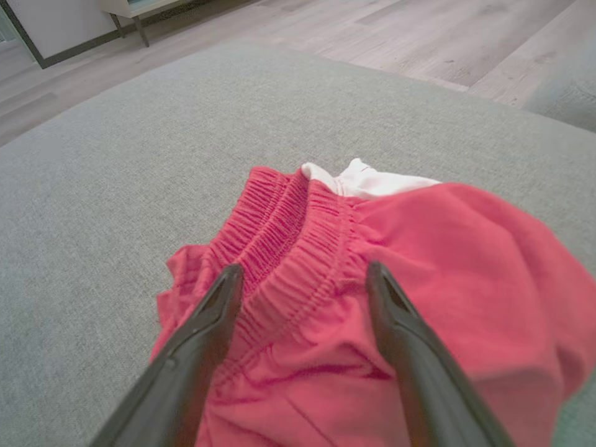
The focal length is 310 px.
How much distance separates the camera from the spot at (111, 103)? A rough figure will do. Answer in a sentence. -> Along the camera's viewing axis, the spot at (111, 103) is 0.36 meters out.
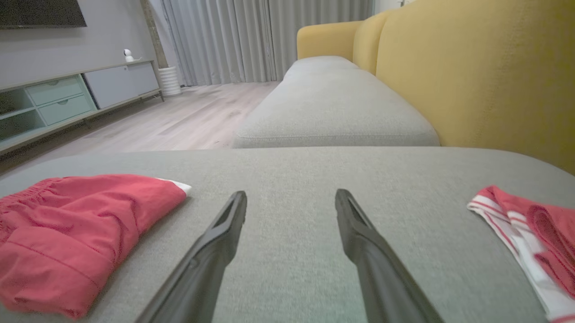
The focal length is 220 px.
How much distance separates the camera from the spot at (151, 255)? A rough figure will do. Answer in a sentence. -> Along the camera's viewing axis, the spot at (151, 255) is 0.21 meters out.
